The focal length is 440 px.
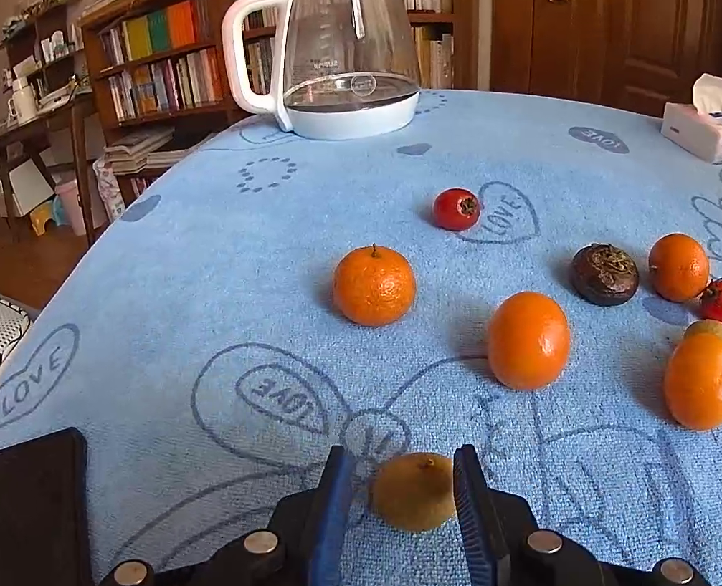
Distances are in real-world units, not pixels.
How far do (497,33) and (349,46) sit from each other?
3.496 ft

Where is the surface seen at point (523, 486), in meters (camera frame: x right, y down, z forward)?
(0.058, 0.069, 0.140)

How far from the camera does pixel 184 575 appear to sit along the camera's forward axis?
0.065 meters

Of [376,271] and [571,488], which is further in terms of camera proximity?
[376,271]

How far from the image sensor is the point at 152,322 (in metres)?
0.228

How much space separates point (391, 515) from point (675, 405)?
0.416ft

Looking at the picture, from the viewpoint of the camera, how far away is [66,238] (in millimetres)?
2098

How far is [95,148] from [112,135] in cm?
26.9

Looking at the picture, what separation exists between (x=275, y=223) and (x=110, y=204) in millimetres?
2054

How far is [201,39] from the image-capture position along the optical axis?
1.375 m

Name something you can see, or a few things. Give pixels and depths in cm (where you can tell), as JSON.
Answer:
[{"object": "black block", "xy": [24, 562]}, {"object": "kiwi", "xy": [414, 490], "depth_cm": 12.6}, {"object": "tissue pack", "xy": [712, 123], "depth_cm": 36.7}, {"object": "glass kettle", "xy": [346, 51]}]

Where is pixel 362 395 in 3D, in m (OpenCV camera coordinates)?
(0.000, 0.043, 0.183)

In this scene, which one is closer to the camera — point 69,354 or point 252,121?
point 69,354

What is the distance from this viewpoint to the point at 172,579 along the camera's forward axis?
2.50 inches

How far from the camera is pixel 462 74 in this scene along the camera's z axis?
3.774ft

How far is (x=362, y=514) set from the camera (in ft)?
0.456

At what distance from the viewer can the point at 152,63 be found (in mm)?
1490

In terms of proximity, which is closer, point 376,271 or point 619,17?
point 376,271
